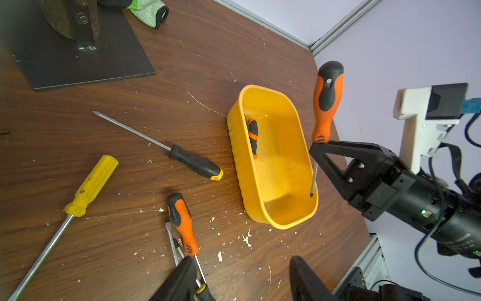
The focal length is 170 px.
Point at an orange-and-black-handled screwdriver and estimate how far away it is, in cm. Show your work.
Pixel: (328, 91)
Endpoints: (313, 100), (338, 104)
Span in the image = √((338 - 313)² + (104 - 100)²) = 25 px
Actual span ≈ 3.0 cm
Depth = focal length · actual span / span in the image = 170 · 3.0 / 25 = 20.4 cm
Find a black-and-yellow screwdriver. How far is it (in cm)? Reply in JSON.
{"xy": [204, 167], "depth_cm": 26.5}
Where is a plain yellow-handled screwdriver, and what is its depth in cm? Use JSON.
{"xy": [92, 185], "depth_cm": 18.8}
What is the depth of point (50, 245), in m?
0.168
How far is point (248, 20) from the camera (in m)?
0.473
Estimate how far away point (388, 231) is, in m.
0.598
